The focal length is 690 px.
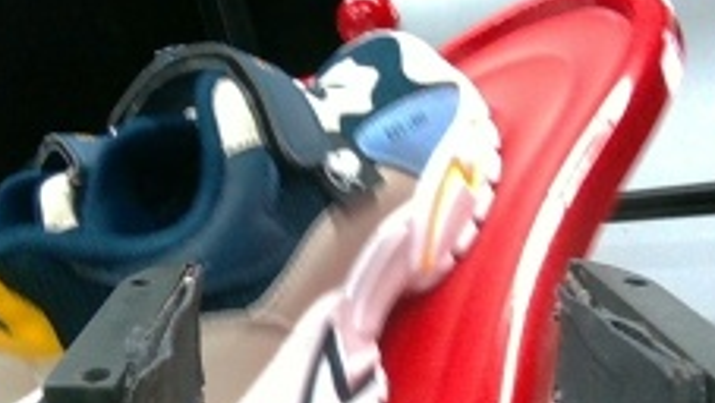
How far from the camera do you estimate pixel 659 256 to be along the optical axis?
1595 millimetres

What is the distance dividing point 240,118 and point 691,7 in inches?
57.94

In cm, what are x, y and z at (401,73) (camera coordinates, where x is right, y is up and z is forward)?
(1.6, 4.6, 25.8)

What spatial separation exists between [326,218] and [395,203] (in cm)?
3.0

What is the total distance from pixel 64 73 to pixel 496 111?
1.178 meters

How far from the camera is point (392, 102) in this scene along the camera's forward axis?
0.796 feet

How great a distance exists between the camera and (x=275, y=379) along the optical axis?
0.588ft

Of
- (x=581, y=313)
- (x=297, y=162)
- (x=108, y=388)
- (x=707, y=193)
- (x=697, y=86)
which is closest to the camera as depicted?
(x=108, y=388)

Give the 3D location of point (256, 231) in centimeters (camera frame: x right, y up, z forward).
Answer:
(-2.7, -0.8, 18.0)

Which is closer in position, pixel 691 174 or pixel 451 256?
pixel 451 256

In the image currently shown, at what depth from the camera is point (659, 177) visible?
5.070ft

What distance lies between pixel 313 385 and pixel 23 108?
1.213 meters

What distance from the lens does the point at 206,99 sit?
0.627 feet

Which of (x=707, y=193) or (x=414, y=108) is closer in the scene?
(x=414, y=108)

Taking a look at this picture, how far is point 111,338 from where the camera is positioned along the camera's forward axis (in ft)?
0.273

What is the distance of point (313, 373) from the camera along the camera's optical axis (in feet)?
0.599

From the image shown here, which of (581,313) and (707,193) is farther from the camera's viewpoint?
(707,193)

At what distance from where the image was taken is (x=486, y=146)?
254 millimetres

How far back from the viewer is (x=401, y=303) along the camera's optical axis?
22.0cm

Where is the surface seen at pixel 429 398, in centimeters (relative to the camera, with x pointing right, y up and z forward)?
(2.0, -5.4, 18.5)

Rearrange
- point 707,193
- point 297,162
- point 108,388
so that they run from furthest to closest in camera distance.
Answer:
1. point 707,193
2. point 297,162
3. point 108,388

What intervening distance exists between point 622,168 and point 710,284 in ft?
4.938

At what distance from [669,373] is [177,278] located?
0.071 meters
